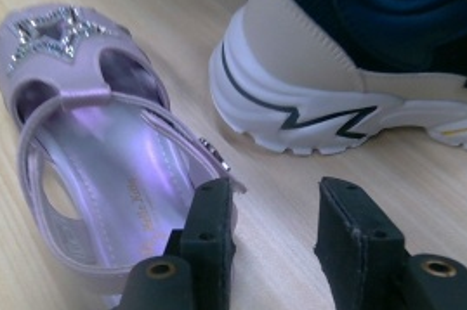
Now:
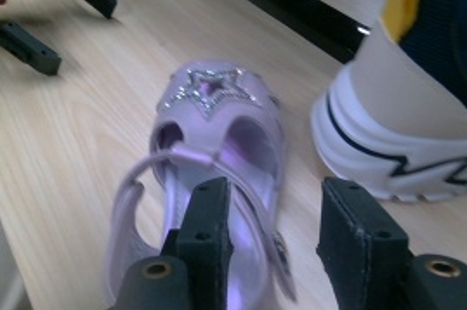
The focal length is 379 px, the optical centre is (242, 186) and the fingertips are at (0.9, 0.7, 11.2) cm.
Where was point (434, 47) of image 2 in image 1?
out of view
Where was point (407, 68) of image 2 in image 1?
[291, 11]
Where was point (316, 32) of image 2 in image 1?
out of view
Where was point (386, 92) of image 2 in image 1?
[273, 39]
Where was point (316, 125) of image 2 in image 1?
[213, 74]
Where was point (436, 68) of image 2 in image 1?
[318, 13]
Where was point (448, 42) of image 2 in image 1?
out of view
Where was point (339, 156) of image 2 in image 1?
[232, 107]
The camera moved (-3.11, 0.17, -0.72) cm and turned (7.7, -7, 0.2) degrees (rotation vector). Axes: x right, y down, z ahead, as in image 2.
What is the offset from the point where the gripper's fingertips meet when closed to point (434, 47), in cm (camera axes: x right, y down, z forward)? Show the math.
In image 1: out of view, so can't triangulate
Estimated depth ≈ 13.9 cm
Right of the camera = (x - centre x) · depth / focal length = (434 - 242) · 13.9 / 379 = 7.0 cm
Down from the camera = (y - centre y) · depth / focal length = (47 - 186) · 13.9 / 379 = -5.1 cm
Offset = (right, down, depth) - fingertips = (7.0, -5.1, 13.9) - (0.9, 0.7, 11.2) = (6.1, -5.8, 2.7) cm
Between the fingers? no
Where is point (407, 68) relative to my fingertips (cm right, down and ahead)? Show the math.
In image 1: (291, 11)
Lens distortion: small
Corrected for the turn = (291, 11) rotated by (-7.7, 7, -0.2) degrees = (335, 66)
Parallax in x = 335 - 407 = -72 px
Pixels from centre = 335 - 242 = 93 px
Depth = (focal length · move right - pixels from centre · move ahead) / parallax = (379 · (-3.11) - 93 · (-0.72)) / (-72) = (-1178.69 - (-66.96)) / (-72) = -1111.73 / (-72) = 15.4 cm
Right of the camera = (x - centre x) · depth / focal length = (407 - 242) · 15.4 / 379 = 6.7 cm
Down from the camera = (y - centre y) · depth / focal length = (68 - 186) · 15.4 / 379 = -4.8 cm
Offset = (right, down, depth) - fingertips = (6.7, -4.8, 15.4) - (0.9, 0.7, 11.2) = (5.8, -5.5, 4.2) cm
Between the fingers? no
